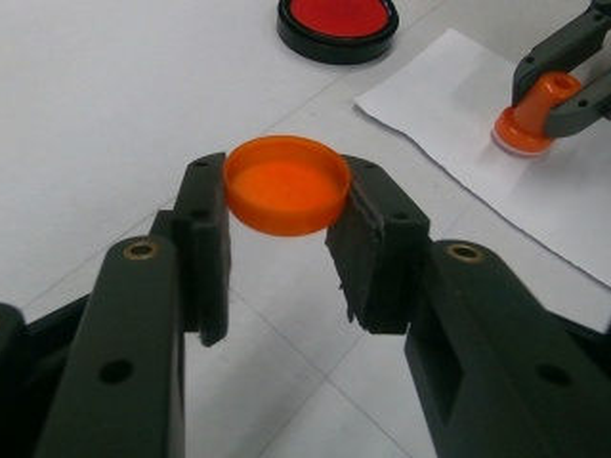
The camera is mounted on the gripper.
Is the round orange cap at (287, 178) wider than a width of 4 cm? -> No.
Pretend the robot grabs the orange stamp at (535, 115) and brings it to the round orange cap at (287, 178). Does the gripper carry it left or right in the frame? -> Left.
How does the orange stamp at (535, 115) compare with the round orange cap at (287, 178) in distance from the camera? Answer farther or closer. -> Farther.
